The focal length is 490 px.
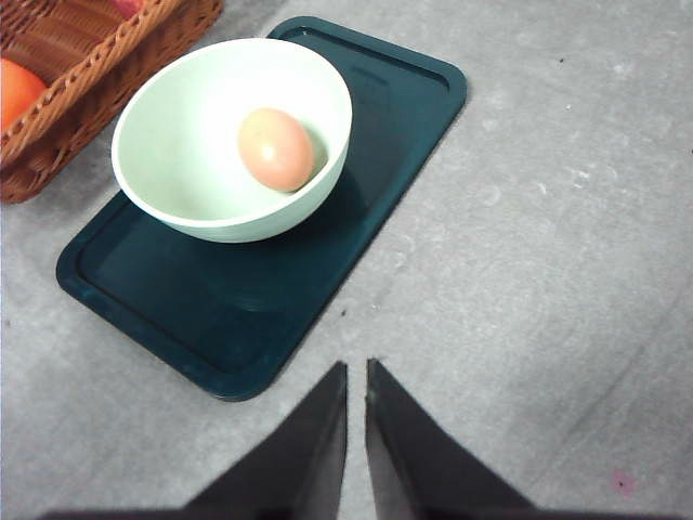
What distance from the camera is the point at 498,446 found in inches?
9.48

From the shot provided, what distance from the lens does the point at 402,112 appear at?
339 millimetres

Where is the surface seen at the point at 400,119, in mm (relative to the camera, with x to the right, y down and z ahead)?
(30, -95, 336)

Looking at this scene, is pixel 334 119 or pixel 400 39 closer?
pixel 334 119

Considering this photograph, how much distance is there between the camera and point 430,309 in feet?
0.906

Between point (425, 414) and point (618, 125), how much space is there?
0.298 metres

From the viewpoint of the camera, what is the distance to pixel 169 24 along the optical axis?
356 millimetres

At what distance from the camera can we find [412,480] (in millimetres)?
73

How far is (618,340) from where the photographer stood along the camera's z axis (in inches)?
10.15

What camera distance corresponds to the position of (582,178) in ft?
1.000

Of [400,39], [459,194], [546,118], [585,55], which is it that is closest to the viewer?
[459,194]

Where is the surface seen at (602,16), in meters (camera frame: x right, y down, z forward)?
(0.184, -0.181, 0.367)

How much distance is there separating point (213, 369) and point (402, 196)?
15.3 centimetres

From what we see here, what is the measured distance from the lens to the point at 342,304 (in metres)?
0.283

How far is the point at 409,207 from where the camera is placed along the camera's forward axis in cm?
30.8

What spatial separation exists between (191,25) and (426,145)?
0.211 meters

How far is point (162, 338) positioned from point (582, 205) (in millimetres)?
258

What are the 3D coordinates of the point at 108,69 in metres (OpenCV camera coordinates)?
(-0.154, -0.118, 0.307)

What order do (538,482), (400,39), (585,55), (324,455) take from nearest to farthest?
(324,455), (538,482), (585,55), (400,39)

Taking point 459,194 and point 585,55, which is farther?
point 585,55

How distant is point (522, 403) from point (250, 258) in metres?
0.173

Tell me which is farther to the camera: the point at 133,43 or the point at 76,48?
the point at 76,48

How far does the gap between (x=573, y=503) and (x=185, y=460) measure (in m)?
0.189
